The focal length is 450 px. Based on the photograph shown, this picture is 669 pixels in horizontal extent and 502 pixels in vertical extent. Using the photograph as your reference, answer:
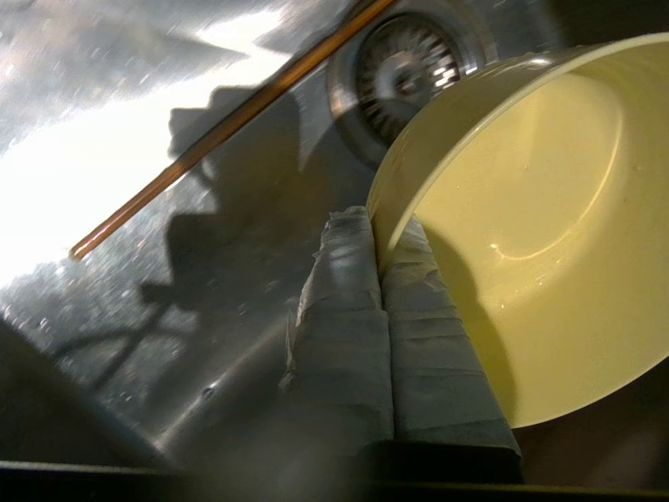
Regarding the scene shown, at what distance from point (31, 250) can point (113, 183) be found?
0.163 ft

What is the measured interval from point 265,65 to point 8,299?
17.5cm

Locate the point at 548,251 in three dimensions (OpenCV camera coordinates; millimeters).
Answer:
(92, 0, 194)

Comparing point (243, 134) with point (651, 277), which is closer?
point (651, 277)

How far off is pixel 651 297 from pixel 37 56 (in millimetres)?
275

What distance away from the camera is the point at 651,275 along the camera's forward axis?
17.3 centimetres

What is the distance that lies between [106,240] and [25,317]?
2.06 inches

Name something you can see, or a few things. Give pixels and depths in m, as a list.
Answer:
- yellow-green bowl (578, 208): 0.186 m

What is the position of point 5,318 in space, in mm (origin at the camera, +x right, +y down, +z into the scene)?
(-159, 33, 212)

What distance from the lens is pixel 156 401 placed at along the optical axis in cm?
24.7

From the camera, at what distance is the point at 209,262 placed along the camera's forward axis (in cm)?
25.0

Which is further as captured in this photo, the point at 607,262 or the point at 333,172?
the point at 333,172

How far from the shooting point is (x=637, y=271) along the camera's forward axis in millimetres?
176

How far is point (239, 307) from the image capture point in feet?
0.856

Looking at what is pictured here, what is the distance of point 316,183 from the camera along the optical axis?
0.268 meters

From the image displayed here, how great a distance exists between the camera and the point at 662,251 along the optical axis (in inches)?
6.73

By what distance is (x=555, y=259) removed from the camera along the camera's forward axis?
19.4 centimetres
